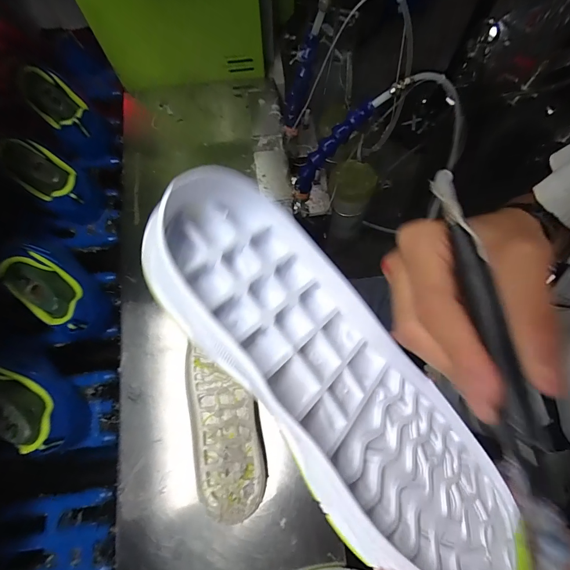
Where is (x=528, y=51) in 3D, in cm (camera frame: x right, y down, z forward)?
(55.9, -53.7, 76.8)

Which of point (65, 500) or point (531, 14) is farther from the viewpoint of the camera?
point (531, 14)

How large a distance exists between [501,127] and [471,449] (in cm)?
85.7

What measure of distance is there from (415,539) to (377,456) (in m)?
0.036

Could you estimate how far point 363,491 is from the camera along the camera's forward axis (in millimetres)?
148

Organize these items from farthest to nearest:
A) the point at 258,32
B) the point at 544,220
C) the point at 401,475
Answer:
the point at 258,32, the point at 544,220, the point at 401,475

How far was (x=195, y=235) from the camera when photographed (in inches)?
6.31

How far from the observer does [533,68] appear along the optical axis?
648 millimetres

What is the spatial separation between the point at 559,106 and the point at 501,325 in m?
0.869

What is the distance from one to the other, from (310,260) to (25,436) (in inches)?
14.38

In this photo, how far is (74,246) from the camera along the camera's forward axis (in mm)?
502

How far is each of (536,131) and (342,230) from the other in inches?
22.27

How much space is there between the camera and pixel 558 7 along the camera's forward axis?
2.423 feet

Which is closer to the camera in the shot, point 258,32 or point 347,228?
point 258,32

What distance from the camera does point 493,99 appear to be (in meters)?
0.763

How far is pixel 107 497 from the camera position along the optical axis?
40.7 cm

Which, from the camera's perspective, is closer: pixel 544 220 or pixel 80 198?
pixel 544 220

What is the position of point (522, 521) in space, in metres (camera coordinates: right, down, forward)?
(0.127, 0.127, 0.179)

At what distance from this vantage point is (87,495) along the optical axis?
1.347 feet

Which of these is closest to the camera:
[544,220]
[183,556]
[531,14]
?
[544,220]

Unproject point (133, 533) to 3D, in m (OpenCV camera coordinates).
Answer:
(-0.165, 0.272, 0.365)

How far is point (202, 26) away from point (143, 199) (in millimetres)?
252

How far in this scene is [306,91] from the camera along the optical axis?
16.79 inches
